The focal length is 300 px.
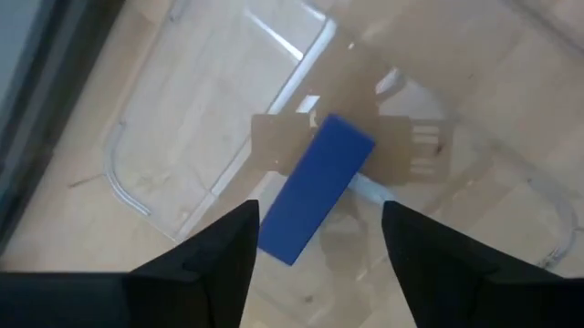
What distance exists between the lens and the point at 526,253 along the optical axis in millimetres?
145

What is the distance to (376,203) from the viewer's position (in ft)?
0.491

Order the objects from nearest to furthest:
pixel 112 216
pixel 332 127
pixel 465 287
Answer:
pixel 465 287 < pixel 332 127 < pixel 112 216

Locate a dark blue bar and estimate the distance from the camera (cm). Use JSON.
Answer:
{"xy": [314, 186], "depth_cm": 13.2}

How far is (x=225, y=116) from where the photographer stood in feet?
0.489

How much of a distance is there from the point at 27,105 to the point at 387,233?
0.597 ft

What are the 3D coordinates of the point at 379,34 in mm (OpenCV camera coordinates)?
(37, -58, 129)

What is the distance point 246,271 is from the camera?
0.284 feet

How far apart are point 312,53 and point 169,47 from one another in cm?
7.0

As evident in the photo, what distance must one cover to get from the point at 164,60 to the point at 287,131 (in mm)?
71

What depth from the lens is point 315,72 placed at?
0.137 m

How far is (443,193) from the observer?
0.470ft

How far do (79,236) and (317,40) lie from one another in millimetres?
184

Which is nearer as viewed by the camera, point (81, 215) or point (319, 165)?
point (319, 165)

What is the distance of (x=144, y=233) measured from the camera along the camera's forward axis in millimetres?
176

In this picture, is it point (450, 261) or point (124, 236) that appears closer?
point (450, 261)

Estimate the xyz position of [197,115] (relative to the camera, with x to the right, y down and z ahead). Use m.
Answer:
(-0.050, -0.026, 0.151)

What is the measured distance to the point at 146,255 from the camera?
0.180 m
